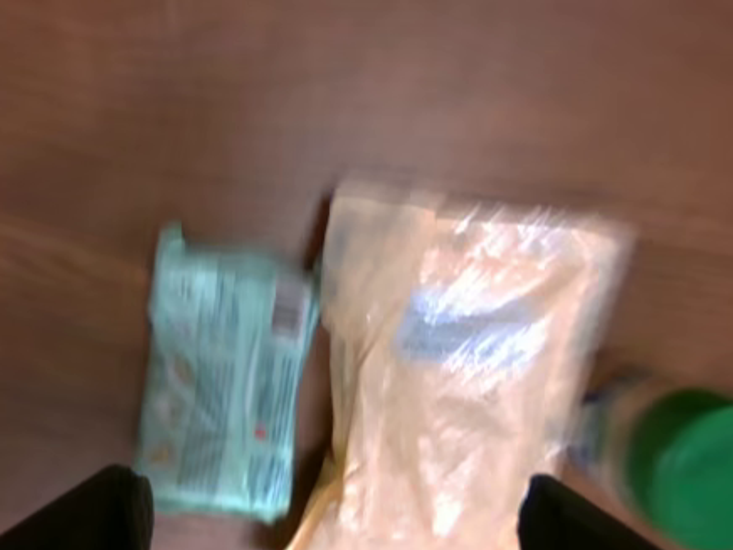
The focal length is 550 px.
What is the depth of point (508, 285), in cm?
26.0
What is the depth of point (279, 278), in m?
0.25
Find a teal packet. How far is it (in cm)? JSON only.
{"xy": [234, 308], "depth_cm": 24.2}
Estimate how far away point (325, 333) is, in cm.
27.3
